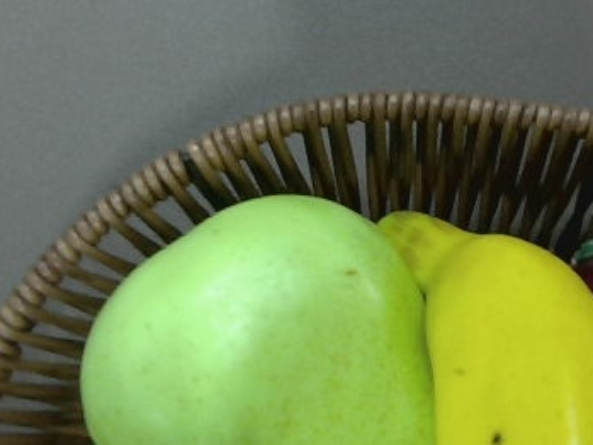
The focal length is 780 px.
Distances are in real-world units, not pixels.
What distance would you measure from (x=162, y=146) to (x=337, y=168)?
0.056 meters

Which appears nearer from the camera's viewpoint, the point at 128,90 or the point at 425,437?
the point at 425,437

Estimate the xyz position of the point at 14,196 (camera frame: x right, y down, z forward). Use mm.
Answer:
(-79, -8, 231)

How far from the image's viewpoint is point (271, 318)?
0.510ft

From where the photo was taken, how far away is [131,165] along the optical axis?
229mm

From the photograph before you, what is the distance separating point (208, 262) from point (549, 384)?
2.76 inches

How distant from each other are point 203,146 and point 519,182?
0.082 meters

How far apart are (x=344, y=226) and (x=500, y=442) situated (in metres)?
0.055

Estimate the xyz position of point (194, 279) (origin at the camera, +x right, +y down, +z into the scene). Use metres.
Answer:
(-0.020, 0.011, 0.159)

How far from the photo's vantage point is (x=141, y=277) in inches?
6.44

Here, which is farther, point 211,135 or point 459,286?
point 211,135

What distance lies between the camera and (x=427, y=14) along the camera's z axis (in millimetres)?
224

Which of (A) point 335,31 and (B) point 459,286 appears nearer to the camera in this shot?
(B) point 459,286

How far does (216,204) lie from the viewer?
201mm

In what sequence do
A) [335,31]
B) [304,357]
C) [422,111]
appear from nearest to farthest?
[304,357] → [422,111] → [335,31]

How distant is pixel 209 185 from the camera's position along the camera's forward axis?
0.196 m

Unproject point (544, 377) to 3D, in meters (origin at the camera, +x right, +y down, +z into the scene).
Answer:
(0.045, 0.028, 0.140)

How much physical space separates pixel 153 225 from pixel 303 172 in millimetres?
42

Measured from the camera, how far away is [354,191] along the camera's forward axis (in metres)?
0.209

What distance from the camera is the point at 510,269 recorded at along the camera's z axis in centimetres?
15.9

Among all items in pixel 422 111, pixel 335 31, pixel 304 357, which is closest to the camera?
pixel 304 357

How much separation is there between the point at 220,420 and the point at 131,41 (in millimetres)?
123

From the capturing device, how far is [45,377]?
0.682ft
